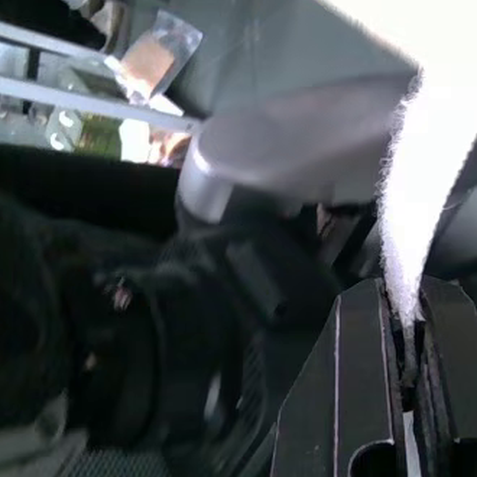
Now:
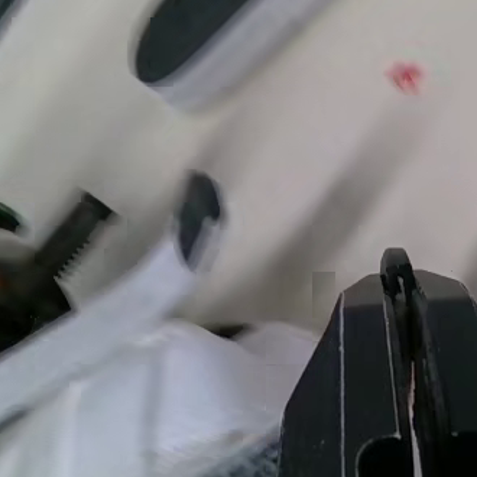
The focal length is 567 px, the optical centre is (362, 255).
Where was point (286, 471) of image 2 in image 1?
on the gripper
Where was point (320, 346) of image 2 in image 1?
on the gripper
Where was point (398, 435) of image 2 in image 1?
on the gripper
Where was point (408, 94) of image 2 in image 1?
out of view
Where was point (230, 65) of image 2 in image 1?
out of view
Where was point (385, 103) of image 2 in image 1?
out of view
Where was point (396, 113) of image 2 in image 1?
out of view
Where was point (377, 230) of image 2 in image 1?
out of view
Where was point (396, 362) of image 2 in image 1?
on the gripper
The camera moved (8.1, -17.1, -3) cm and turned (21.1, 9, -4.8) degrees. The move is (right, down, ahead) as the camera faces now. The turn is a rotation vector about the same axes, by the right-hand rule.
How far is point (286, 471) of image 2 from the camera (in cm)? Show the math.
In image 1: it moves with the camera, so can't triangulate
Estimated depth ≈ 6.2 cm
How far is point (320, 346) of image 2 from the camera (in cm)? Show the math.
In image 1: it moves with the camera, so can't triangulate
Estimated depth ≈ 7.6 cm
